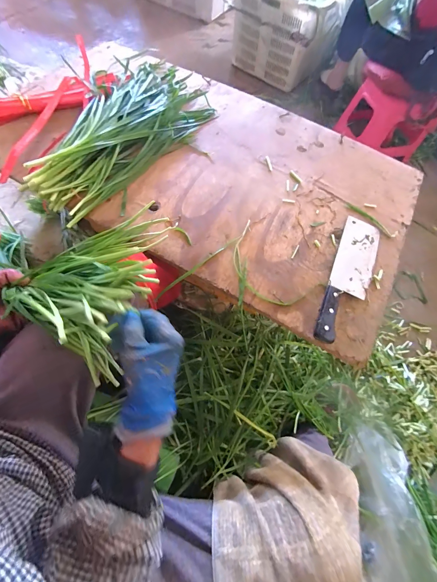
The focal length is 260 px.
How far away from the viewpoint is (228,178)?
0.53 metres

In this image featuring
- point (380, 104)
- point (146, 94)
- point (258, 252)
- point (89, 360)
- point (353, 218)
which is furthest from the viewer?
point (380, 104)

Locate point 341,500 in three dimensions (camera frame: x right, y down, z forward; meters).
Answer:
(0.185, 0.315, 0.387)

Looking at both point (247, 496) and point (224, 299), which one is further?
point (224, 299)

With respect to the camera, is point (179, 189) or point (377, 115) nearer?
point (179, 189)

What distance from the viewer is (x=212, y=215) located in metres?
0.49

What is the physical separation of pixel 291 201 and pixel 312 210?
0.05 meters

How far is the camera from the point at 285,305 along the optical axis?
425 millimetres

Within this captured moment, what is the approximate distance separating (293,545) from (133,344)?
0.975 feet

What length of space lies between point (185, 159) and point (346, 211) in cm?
34.8

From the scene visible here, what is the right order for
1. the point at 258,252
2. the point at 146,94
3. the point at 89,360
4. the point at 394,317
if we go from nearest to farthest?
1. the point at 89,360
2. the point at 258,252
3. the point at 146,94
4. the point at 394,317

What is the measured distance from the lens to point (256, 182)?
53.3 cm

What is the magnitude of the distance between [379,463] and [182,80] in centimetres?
105.0

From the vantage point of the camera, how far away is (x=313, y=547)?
296mm

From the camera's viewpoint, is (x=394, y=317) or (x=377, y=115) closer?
(x=394, y=317)

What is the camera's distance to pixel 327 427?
615mm

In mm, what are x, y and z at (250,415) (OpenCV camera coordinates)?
(65, 249, 515)

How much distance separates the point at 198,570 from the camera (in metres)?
0.30

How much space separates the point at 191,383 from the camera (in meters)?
0.50

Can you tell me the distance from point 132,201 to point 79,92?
31.7 cm

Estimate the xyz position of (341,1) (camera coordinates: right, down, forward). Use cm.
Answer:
(55.2, -129.7, 115.1)

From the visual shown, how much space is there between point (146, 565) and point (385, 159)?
81.0 cm

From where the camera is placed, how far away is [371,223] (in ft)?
1.69
